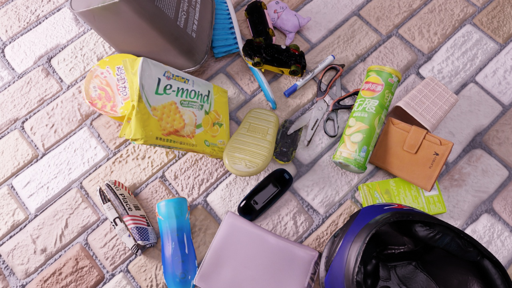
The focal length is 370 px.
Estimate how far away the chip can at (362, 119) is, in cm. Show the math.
Edges: (386, 66), (346, 170)
Actual span parallel to the image plane: about 22.8 cm
Span in pixels = sqrt((386 - 346)^2 + (170 - 66)^2) = 111 px
Depth = focal length * actual span / span in pixels = 370 * 22.8 / 111 = 76.0 cm
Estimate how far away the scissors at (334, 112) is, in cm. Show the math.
Edges: (321, 79), (326, 135)
Actual span parallel to the image plane: about 12.4 cm
Span in pixels = sqrt((326 - 321)^2 + (135 - 79)^2) = 56 px
Depth = focal length * actual span / span in pixels = 370 * 12.4 / 56 = 81.9 cm
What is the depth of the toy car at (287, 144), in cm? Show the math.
Edges: (293, 120), (280, 163)
Actual span parallel to the image plane: about 9.4 cm
Span in pixels = sqrt((293 - 280)^2 + (163 - 120)^2) = 45 px
Depth = focal length * actual span / span in pixels = 370 * 9.4 / 45 = 77.3 cm
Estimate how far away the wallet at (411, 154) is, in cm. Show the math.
Edges: (378, 137), (442, 168)
Actual span parallel to the image plane: about 14.0 cm
Span in pixels = sqrt((442 - 378)^2 + (168 - 137)^2) = 71 px
Depth = focal length * actual span / span in pixels = 370 * 14.0 / 71 = 73.0 cm
